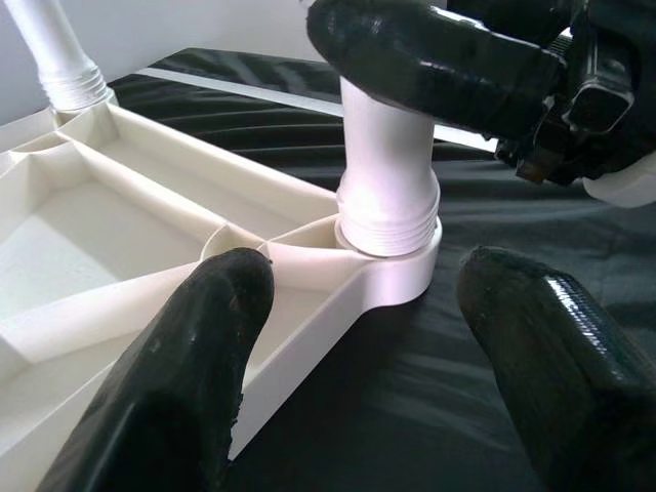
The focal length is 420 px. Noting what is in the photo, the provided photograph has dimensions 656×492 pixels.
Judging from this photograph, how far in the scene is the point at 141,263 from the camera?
0.802ft

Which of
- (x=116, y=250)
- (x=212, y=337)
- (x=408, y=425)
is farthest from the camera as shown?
(x=116, y=250)

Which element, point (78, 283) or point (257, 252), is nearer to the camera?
point (257, 252)

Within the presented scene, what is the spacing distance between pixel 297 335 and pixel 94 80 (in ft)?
0.958

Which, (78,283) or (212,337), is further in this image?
(78,283)

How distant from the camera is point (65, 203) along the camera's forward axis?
299 millimetres

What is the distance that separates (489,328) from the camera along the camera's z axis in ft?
0.276

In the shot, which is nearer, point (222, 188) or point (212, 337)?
point (212, 337)

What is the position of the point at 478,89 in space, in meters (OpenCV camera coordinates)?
(0.031, -0.033, 0.088)

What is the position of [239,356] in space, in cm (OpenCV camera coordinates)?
(-1.7, 2.1, 7.5)

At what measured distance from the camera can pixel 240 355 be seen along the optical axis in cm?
7.6

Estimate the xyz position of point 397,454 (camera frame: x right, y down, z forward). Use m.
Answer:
(0.028, 0.090, 0.175)

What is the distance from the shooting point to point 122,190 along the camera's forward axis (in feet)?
0.957

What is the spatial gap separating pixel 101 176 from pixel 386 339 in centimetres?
23.8

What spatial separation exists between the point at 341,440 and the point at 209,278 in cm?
13.4

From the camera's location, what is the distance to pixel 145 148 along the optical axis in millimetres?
341

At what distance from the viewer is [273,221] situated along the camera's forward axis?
0.863ft

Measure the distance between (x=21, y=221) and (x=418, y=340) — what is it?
0.911 ft

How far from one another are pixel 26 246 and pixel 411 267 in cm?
24.7

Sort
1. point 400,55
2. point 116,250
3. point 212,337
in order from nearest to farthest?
point 212,337 → point 400,55 → point 116,250

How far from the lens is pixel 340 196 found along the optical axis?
19.7cm

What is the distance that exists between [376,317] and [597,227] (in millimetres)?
163

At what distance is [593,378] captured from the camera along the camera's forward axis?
0.057 m
